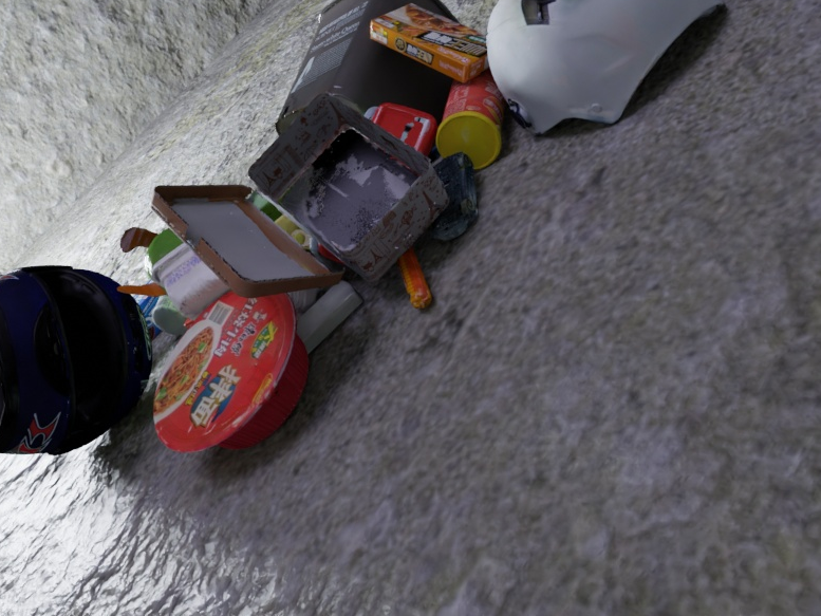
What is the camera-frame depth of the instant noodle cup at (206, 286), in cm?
108.7
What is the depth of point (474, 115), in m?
1.109
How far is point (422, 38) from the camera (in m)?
1.143
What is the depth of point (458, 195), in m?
1.012
